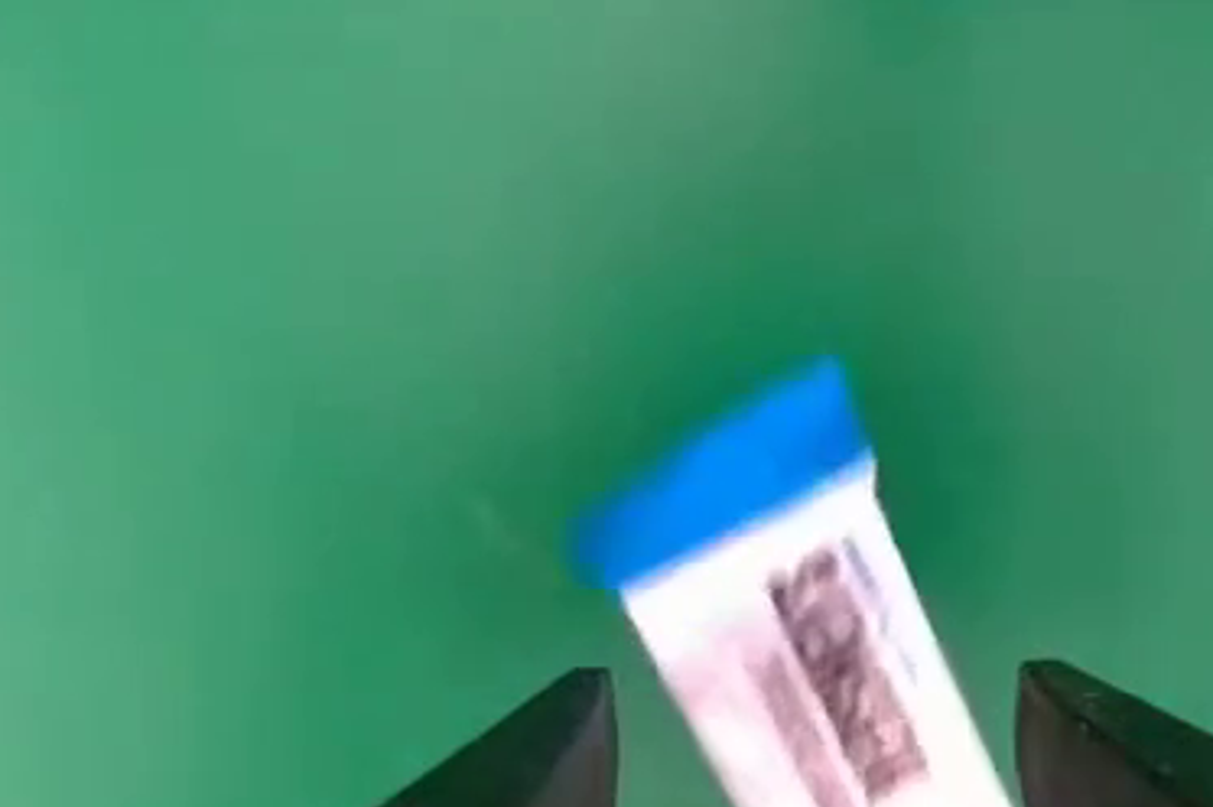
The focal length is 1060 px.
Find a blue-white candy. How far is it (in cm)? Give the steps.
Pixel: (847, 746)
Edges: (733, 803), (968, 707)
Span in pixels = sqrt((968 - 733)^2 + (803 - 707)^2) = 254 px
Physical span ≈ 3.0 cm
Depth = focal length * physical span / span in pixels = 1060 * 3.0 / 254 = 12.5 cm
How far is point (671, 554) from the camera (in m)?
0.118
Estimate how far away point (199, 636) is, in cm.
12.5
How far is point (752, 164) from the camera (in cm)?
11.4
